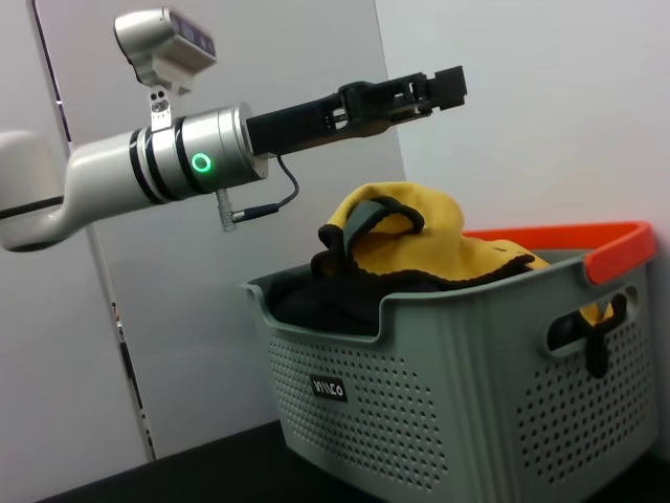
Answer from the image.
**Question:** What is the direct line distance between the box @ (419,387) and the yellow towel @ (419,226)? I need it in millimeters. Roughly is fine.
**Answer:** 131 mm

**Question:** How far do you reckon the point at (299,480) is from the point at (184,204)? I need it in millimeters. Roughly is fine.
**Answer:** 334 mm

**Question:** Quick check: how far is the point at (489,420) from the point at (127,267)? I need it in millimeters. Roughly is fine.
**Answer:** 455 mm

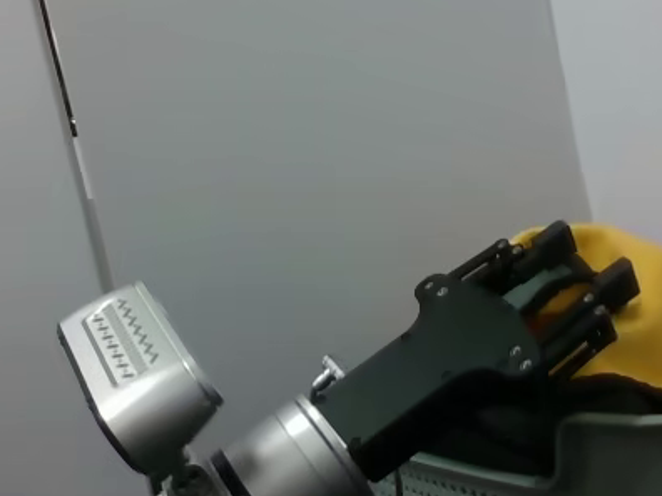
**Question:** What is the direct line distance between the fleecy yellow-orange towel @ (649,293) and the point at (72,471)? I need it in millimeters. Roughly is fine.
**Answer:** 442 mm

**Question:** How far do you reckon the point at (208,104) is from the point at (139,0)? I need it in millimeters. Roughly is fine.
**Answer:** 90 mm

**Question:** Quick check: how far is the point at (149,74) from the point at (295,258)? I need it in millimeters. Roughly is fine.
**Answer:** 176 mm

